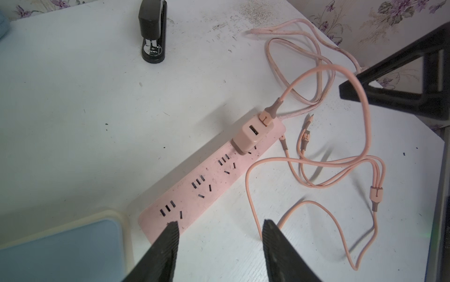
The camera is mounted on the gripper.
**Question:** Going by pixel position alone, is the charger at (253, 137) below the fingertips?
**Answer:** No.

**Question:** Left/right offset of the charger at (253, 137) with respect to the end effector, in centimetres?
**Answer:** About 3.5 cm to the right, I think.

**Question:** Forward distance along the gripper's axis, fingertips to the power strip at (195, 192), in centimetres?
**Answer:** Roughly 7.6 cm ahead of the tips.

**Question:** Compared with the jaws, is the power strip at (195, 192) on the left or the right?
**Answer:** Left, that's it.

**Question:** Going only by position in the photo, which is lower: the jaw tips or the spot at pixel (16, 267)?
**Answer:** In the photo, the spot at pixel (16, 267) appears lower than the jaw tips.

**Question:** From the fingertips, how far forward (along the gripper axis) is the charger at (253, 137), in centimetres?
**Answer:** The charger at (253, 137) is 9.6 cm ahead.

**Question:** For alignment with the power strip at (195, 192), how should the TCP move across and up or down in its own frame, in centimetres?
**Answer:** You'd move 3.2 cm to the left and 4.8 cm down.

